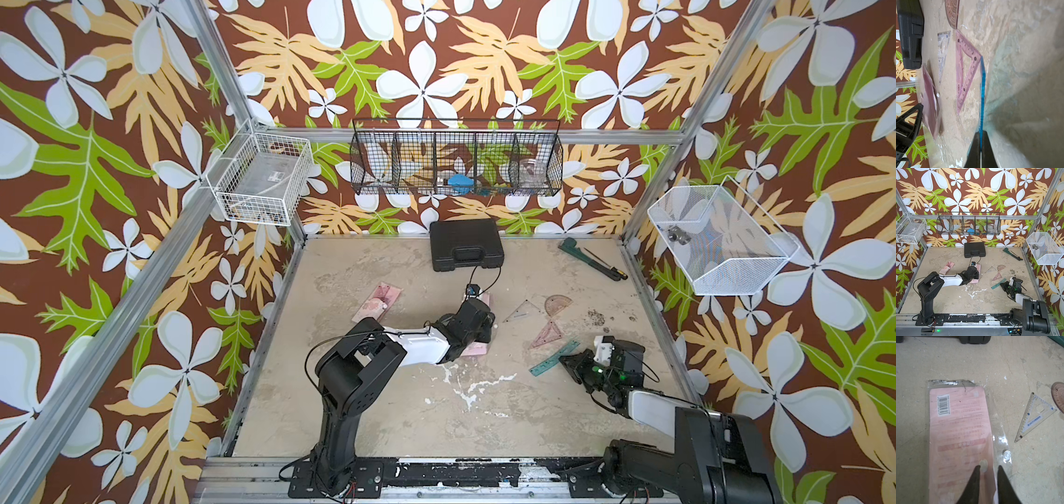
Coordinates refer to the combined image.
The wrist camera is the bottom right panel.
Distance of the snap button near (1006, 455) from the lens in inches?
That's 5.7 inches.
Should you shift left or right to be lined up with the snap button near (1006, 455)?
For the snap button near (1006, 455), it's right.
